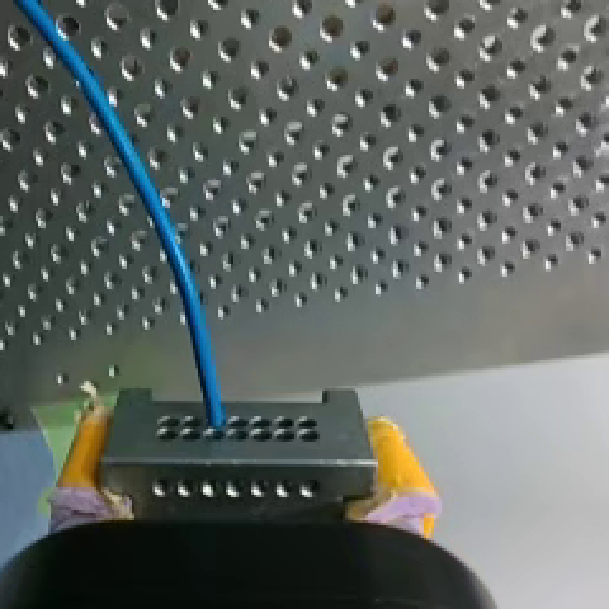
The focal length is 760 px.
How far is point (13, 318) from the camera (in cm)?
39.5
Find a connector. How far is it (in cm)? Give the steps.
Pixel: (237, 447)
Edges: (102, 453), (374, 456)
Size in the image = √((374 - 102)² + (456 - 453)²) = 272 px
Real size ≈ 4.4 cm
Depth = focal length · real size / size in the image = 760 · 4.4 / 272 = 12.3 cm
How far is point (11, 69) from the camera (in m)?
0.31
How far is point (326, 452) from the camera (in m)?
0.12
